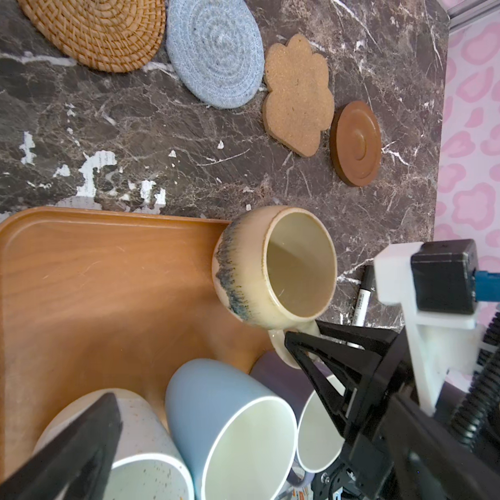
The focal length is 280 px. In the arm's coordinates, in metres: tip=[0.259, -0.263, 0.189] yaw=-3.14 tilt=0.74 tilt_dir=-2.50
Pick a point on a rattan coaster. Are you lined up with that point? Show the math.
Rattan coaster: at (106, 33)
Where the gripper would land if lowered straight down: (122, 304)
Error right in the picture ≈ -0.008 m
Error up in the picture ≈ 0.200 m
Picture right, in the arm's axes = (cos(yaw), sin(yaw)) = (cos(-3.14), sin(-3.14)) = (-1.000, -0.002)
Picture up, in the arm's axes = (-sin(yaw), cos(yaw)) = (0.002, -1.000)
Move = error right × picture right + error up × picture up = -0.008 × (-1.000, -0.002) + 0.200 × (0.002, -1.000) = (0.008, -0.200) m
Goal = tip + move = (0.259, -0.263) + (0.008, -0.200) = (0.267, -0.463) m
Length of the move = √(0.008² + (-0.200)²) = 0.200 m
Lined up (within 0.02 m)? 0.200 ≥ 0.02, so no
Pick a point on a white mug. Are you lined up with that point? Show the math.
White mug: at (276, 303)
Where the gripper would land if lowered straight down: (122, 304)
Error right in the picture ≈ 0.079 m
Error up in the picture ≈ 0.010 m
Picture right, in the arm's axes = (cos(yaw), sin(yaw)) = (cos(-3.14), sin(-3.14)) = (-1.000, -0.002)
Picture up, in the arm's axes = (-sin(yaw), cos(yaw)) = (0.002, -1.000)
Move = error right × picture right + error up × picture up = 0.079 × (-1.000, -0.002) + 0.010 × (0.002, -1.000) = (-0.079, -0.010) m
Goal = tip + move = (0.259, -0.263) + (-0.079, -0.010) = (0.180, -0.273) m
Length of the move = √((-0.079)² + (-0.010)²) = 0.080 m
Lined up (within 0.02 m)? 0.080 ≥ 0.02, so no
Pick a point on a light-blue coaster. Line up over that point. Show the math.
Light-blue coaster: at (215, 46)
Where the gripper would land if lowered straight down: (122, 304)
Error right in the picture ≈ 0.085 m
Error up in the picture ≈ 0.223 m
Picture right, in the arm's axes = (cos(yaw), sin(yaw)) = (cos(-3.14), sin(-3.14)) = (-1.000, -0.002)
Picture up, in the arm's axes = (-sin(yaw), cos(yaw)) = (0.002, -1.000)
Move = error right × picture right + error up × picture up = 0.085 × (-1.000, -0.002) + 0.223 × (0.002, -1.000) = (-0.085, -0.223) m
Goal = tip + move = (0.259, -0.263) + (-0.085, -0.223) = (0.174, -0.486) m
Length of the move = √((-0.085)² + (-0.223)²) = 0.239 m
Lined up already (within 0.02 m)? 0.239 ≥ 0.02, so no
